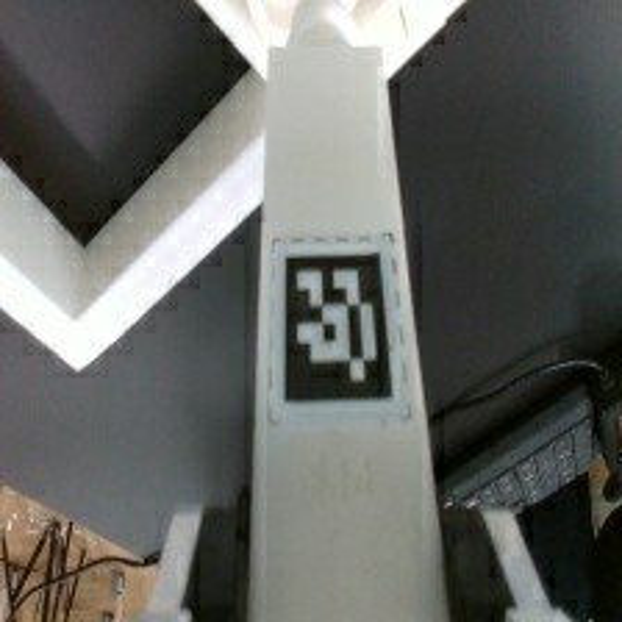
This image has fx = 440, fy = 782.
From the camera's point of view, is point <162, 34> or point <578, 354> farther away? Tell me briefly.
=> That would be point <578, 354>.
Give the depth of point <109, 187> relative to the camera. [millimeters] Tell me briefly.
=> Approximately 240 millimetres.
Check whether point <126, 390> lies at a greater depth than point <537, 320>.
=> Nope.
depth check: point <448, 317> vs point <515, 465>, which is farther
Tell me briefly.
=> That's point <515, 465>.
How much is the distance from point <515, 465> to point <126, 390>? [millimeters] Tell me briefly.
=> Best guess: 376 millimetres.
